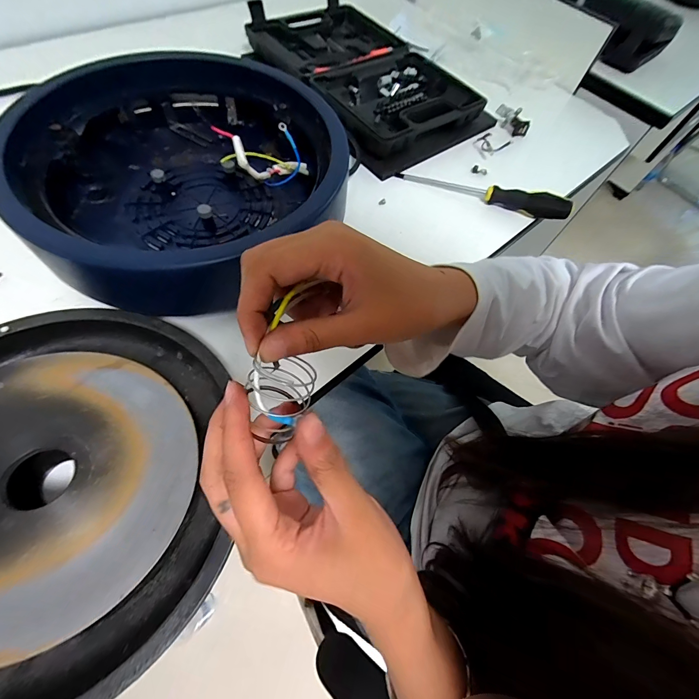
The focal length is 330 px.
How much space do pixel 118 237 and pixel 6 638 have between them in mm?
318

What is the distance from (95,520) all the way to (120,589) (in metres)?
0.04

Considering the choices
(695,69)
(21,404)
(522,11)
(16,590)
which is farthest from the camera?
(695,69)

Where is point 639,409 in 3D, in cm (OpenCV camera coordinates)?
(20.4, 4.2, 23.4)

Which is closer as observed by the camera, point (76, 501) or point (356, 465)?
point (76, 501)

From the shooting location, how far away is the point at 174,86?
1.265 ft

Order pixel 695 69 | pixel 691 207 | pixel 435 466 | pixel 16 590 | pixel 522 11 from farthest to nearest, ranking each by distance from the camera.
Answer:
pixel 691 207 → pixel 695 69 → pixel 522 11 → pixel 435 466 → pixel 16 590

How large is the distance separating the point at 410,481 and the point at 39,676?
339 mm

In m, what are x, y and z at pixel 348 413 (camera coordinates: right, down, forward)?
(-0.001, 0.081, 0.423)

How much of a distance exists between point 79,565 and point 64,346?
180mm

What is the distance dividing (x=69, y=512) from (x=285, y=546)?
0.17 metres

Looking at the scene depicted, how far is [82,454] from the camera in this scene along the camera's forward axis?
0.23 metres

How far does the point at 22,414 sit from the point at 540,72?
889mm

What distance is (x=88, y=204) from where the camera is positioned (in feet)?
1.17

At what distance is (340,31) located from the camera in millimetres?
594

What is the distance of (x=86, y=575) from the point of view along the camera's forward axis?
0.20 m

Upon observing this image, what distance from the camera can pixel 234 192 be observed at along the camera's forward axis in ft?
1.26

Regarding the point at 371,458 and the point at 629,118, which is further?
the point at 629,118

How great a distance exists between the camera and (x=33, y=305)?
312 mm

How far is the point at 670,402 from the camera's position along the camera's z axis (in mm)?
217

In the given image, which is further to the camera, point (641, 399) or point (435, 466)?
point (435, 466)

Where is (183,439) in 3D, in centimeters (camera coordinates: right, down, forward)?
(-12.2, 6.6, 24.5)

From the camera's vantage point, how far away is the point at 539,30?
2.180 feet
